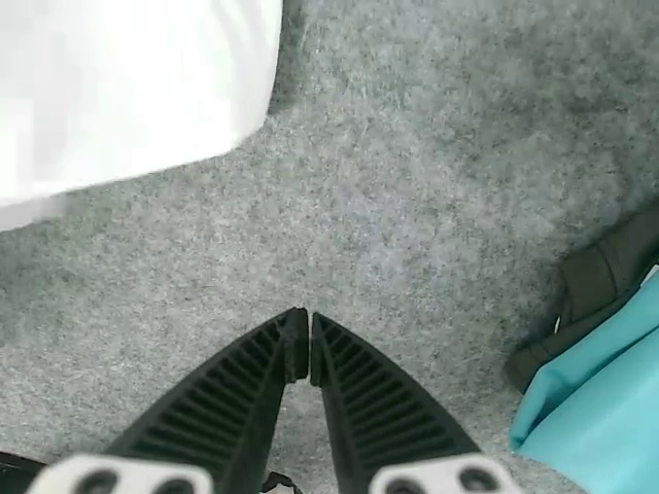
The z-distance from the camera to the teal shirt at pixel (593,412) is 20 cm.
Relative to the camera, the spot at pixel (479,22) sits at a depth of 18 cm.
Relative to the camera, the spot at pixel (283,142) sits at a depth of 20 cm.
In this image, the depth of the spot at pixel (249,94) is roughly 19 cm.
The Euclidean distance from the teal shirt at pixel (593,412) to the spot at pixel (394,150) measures 14 cm.
